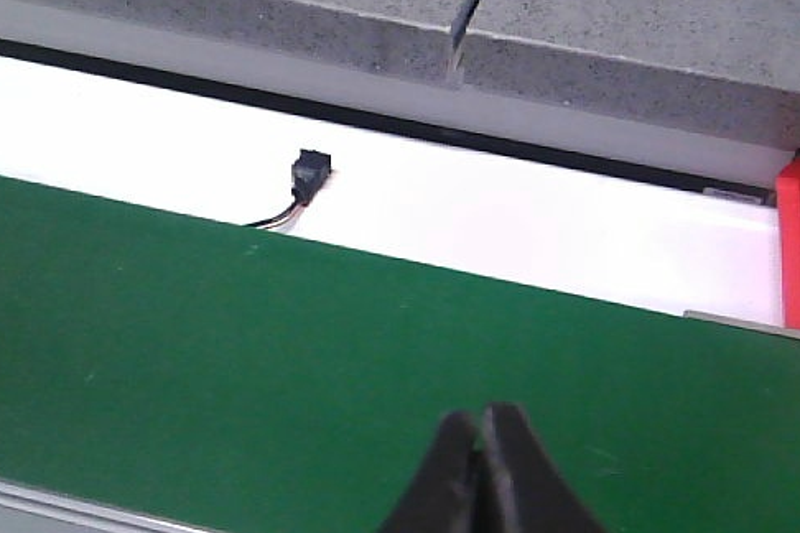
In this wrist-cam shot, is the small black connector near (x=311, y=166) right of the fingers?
no
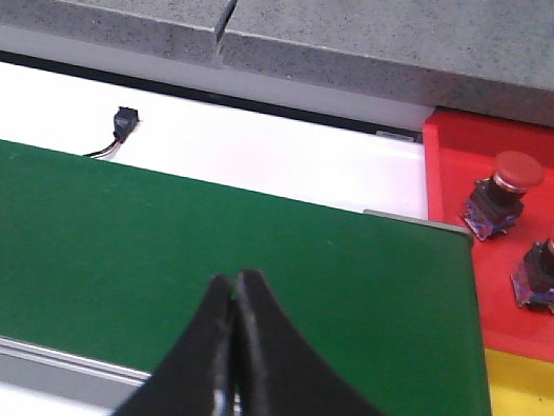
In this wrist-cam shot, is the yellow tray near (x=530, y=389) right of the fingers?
yes
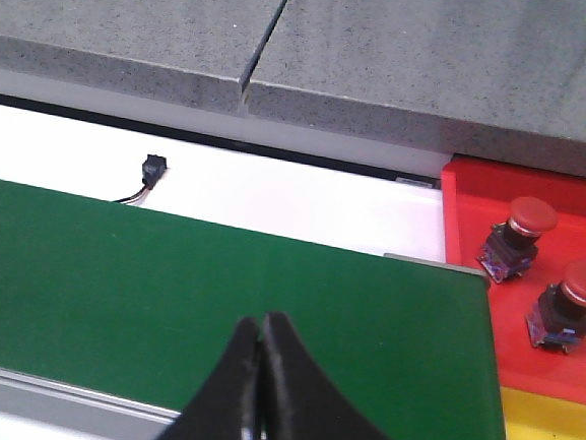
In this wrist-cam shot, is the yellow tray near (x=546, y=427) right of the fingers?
yes
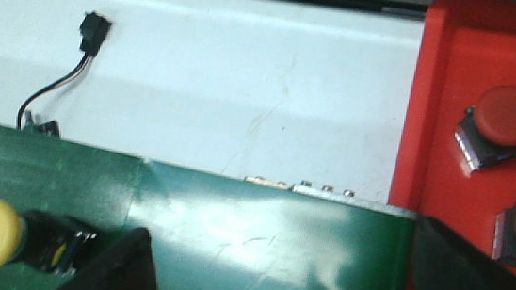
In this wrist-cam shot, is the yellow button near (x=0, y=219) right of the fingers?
no
